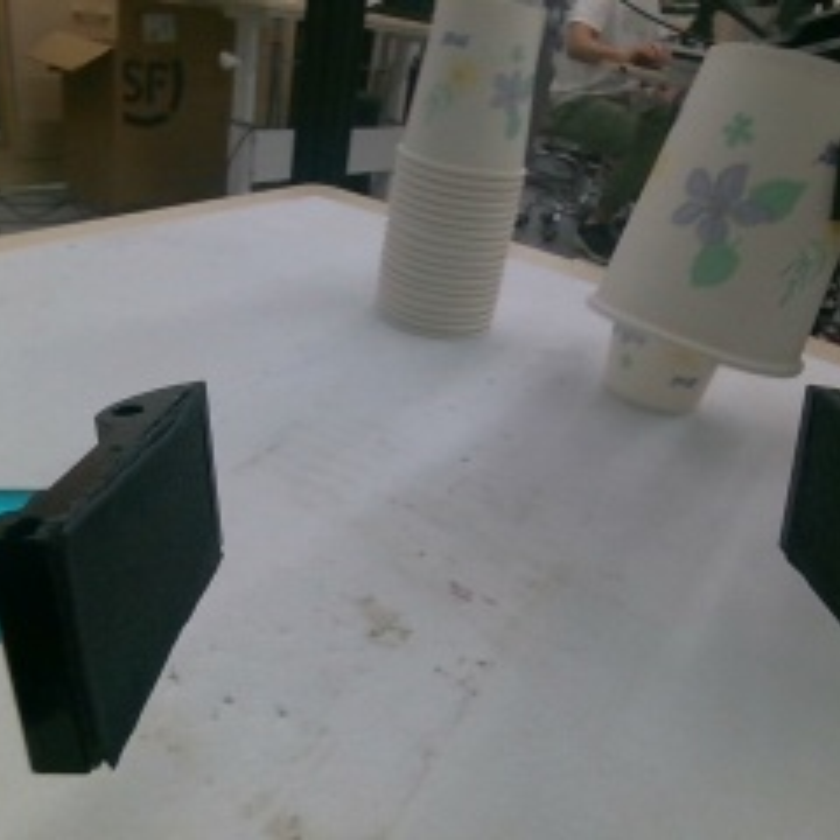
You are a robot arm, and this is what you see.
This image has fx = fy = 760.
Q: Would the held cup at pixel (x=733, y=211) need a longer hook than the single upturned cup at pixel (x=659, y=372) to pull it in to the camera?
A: no
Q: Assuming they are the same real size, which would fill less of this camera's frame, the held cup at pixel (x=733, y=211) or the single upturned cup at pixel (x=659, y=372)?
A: the single upturned cup
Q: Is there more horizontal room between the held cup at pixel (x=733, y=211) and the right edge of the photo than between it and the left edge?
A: no
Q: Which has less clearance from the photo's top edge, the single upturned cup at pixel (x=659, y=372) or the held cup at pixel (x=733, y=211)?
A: the held cup
